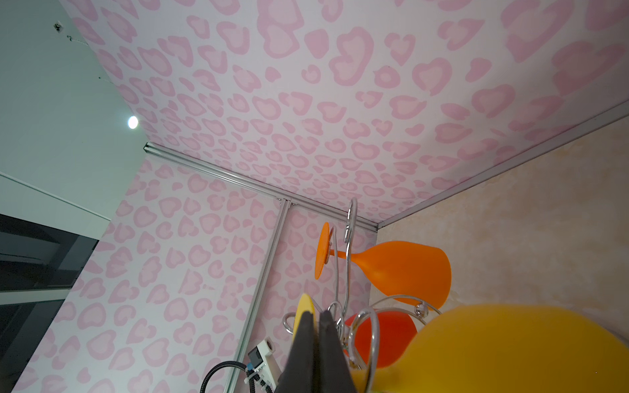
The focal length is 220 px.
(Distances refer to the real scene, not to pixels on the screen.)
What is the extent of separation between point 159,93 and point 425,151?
0.701m

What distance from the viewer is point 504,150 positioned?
453mm

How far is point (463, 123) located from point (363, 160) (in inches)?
9.43

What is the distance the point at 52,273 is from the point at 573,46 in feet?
12.252

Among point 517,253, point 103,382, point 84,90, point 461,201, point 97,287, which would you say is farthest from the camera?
point 84,90

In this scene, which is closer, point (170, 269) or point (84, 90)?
point (170, 269)

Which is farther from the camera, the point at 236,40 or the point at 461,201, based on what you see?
the point at 461,201

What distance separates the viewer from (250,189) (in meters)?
0.907

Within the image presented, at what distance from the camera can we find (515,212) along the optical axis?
1.331 feet

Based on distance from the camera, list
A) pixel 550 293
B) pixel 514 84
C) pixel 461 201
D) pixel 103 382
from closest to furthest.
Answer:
pixel 550 293 → pixel 514 84 → pixel 461 201 → pixel 103 382

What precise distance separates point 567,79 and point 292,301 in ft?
2.778

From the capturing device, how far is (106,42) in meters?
0.501

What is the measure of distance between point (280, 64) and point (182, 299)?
74.3cm

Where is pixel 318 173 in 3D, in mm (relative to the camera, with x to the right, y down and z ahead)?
(14, -71, 736)

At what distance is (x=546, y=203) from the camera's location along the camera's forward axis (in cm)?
36.1

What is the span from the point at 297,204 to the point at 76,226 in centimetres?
228.3

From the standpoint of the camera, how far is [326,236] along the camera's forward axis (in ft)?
1.021

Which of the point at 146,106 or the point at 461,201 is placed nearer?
the point at 461,201

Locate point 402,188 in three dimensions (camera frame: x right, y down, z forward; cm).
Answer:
(26.5, -2.3, 67.7)

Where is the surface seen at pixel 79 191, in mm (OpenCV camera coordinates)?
(-1987, -45, 1879)

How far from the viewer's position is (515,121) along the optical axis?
396 mm

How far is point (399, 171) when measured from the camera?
23.98 inches

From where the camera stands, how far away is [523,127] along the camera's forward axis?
401 mm
